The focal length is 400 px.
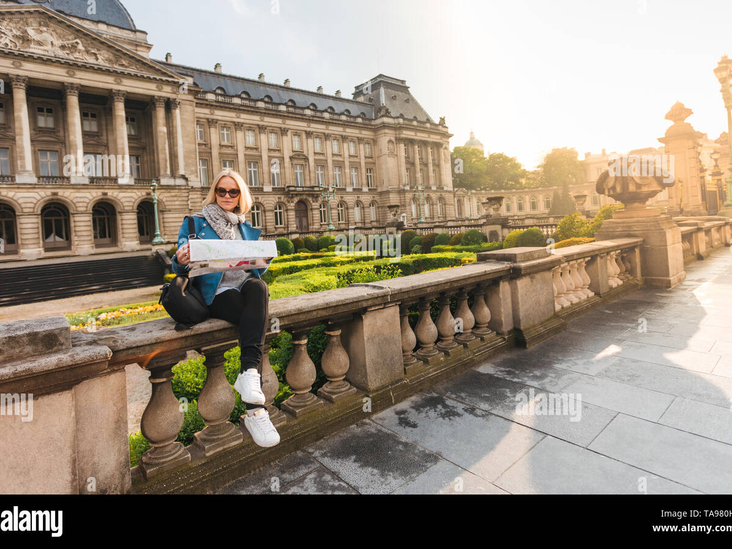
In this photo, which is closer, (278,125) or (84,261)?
(84,261)

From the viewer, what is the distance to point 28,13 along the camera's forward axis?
2989 cm

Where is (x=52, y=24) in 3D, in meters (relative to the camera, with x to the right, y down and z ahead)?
(-24.37, -19.41, 31.01)

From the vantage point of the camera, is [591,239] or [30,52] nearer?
[591,239]

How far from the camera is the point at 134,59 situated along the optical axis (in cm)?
3457

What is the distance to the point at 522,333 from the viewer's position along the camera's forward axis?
5021 millimetres

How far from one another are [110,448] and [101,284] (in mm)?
24565

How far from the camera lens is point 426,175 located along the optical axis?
6248 centimetres

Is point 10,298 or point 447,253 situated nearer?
point 447,253

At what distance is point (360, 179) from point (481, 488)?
184ft

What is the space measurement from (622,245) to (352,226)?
44627 mm

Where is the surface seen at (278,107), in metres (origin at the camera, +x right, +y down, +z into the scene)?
(-10.66, -20.33, 48.40)

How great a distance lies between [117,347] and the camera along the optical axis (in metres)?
2.24

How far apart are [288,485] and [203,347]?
3.43 feet

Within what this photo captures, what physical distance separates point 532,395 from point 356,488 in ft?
6.58

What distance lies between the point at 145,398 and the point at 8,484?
4270mm

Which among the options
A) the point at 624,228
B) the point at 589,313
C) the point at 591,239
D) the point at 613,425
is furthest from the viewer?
the point at 591,239

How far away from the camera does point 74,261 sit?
28.5 meters

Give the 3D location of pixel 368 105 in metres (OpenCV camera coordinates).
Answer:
(0.36, -25.67, 60.37)

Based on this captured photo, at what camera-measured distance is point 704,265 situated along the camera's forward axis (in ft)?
37.5

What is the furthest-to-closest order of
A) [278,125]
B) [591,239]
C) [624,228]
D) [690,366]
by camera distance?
[278,125]
[591,239]
[624,228]
[690,366]

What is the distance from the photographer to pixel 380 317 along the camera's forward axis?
141 inches

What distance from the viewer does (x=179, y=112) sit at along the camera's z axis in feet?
125
